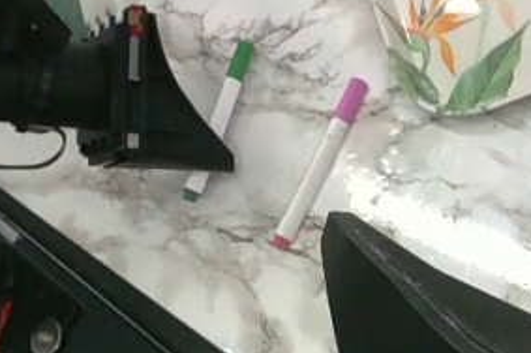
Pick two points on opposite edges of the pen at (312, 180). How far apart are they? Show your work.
Physical size: about 12.4 cm
Opposite edges: (279, 249), (362, 80)
Size in the image = sqrt((362 - 279)^2 + (249 - 80)^2) = 188 px
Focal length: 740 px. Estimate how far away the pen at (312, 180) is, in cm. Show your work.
Depth = focal length * physical size / size in the image = 740 * 12.4 / 188 = 48.8 cm
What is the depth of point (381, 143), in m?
0.468
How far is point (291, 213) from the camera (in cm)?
47.7
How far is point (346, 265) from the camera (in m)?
0.129
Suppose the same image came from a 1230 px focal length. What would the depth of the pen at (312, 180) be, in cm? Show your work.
Depth = focal length * physical size / size in the image = 1230 * 12.4 / 188 = 81.1 cm
